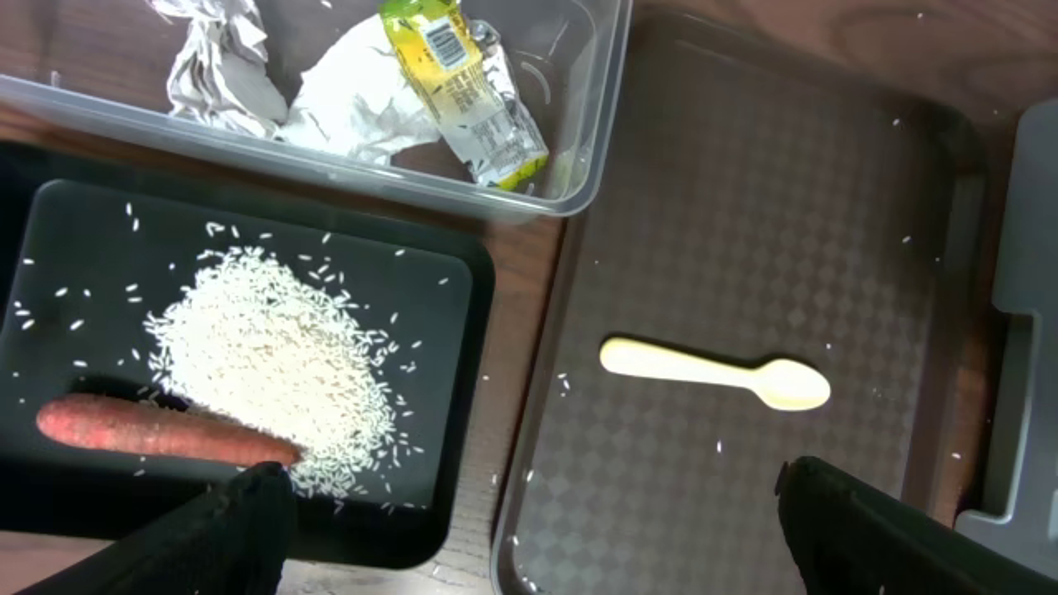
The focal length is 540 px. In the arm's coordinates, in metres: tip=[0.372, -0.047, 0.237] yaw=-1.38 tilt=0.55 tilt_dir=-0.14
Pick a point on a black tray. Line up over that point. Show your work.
Black tray: at (78, 496)
Spot straight below the gripper: (455, 374)
Gap right in the picture ~ -0.207 m
Gap up in the picture ~ -0.067 m
Picture right, in the arm's axes = (cos(yaw), sin(yaw)) = (cos(-1.38), sin(-1.38)) = (0.190, -0.982)
Picture up, in the arm's axes = (-sin(yaw), cos(yaw)) = (0.982, 0.190)
Move = gap right * picture right + gap up * picture up = -0.207 * (0.190, -0.982) + (-0.067) * (0.982, 0.190) = (-0.105, 0.191) m
New position = tip + move = (0.372, -0.047) + (-0.105, 0.191) = (0.267, 0.144) m
Length of the move = sqrt((-0.105)**2 + 0.191**2) = 0.218 m
Already lined up (within 0.02 m)? 0.218 >= 0.02, so no
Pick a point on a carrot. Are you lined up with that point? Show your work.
Carrot: at (93, 422)
Spot straight below the gripper: (455, 374)
Gap right in the picture ~ -0.191 m
Gap up in the picture ~ -0.022 m
Picture right, in the arm's axes = (cos(yaw), sin(yaw)) = (cos(-1.38), sin(-1.38)) = (0.190, -0.982)
Picture up, in the arm's axes = (-sin(yaw), cos(yaw)) = (0.982, 0.190)
Move = gap right * picture right + gap up * picture up = -0.191 * (0.190, -0.982) + (-0.022) * (0.982, 0.190) = (-0.058, 0.183) m
New position = tip + move = (0.372, -0.047) + (-0.058, 0.183) = (0.314, 0.136) m
Length of the move = sqrt((-0.058)**2 + 0.183**2) = 0.192 m
Lined up (within 0.02 m)? 0.192 >= 0.02, so no
